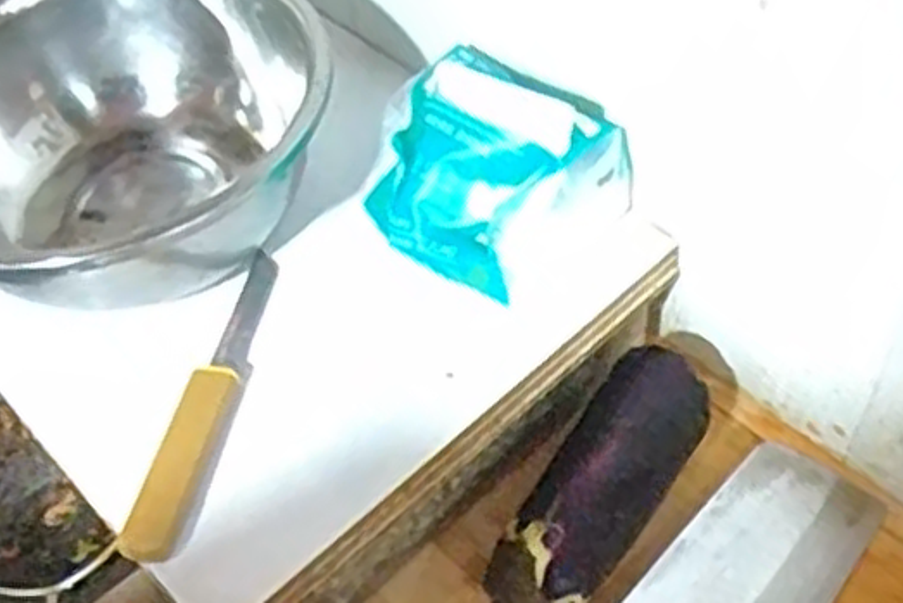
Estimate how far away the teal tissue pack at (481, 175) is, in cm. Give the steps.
Edge pixels: (391, 104), (626, 213)
Real span ~ 13.3 cm
Apparent span = sqrt((626 - 391)**2 + (213 - 104)**2) = 259 px
Focal length ~ 1060 px
Depth = focal length * real span / apparent span = 1060 * 13.3 / 259 = 54.4 cm
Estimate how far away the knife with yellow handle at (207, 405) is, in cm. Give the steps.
Edge pixels: (276, 261), (138, 562)
Real span ~ 15.9 cm
Apparent span = sqrt((276 - 138)**2 + (562 - 261)**2) = 331 px
Depth = focal length * real span / apparent span = 1060 * 15.9 / 331 = 50.9 cm
